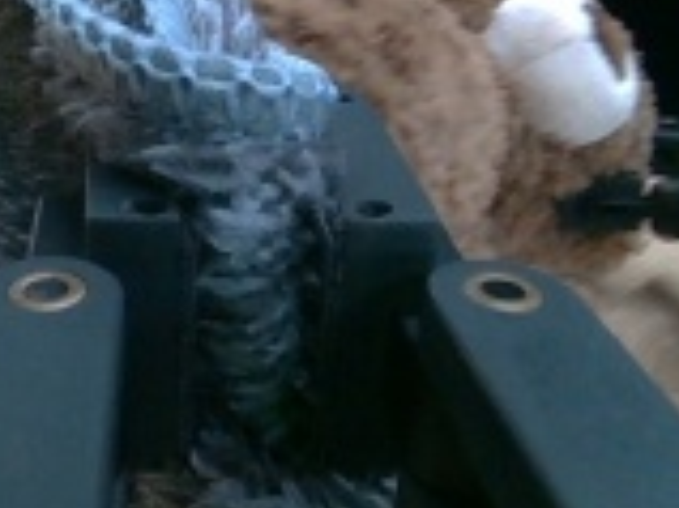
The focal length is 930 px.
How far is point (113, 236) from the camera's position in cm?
8.4

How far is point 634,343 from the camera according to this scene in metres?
0.436

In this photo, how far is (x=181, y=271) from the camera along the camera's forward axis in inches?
3.40

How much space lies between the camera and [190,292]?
0.090m

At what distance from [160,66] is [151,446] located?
37 millimetres

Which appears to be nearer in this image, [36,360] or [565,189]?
[36,360]

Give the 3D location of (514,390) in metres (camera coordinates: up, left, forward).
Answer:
(-0.009, -0.012, 0.070)

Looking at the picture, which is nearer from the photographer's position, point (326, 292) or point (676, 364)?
point (326, 292)

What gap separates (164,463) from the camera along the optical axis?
0.299 ft

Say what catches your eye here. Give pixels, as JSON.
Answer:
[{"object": "grey sock", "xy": [113, 57]}, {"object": "bear", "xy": [412, 40]}]

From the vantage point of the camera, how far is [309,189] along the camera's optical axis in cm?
9.5

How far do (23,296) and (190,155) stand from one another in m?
0.024

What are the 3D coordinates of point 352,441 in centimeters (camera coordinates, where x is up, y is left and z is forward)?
(-1.8, -0.1, 9.4)

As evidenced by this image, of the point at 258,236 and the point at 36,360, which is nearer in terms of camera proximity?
the point at 36,360

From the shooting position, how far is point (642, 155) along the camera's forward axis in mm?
384

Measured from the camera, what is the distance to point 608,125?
363 mm

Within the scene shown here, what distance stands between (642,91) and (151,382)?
321 millimetres

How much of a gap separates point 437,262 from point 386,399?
0.047 feet
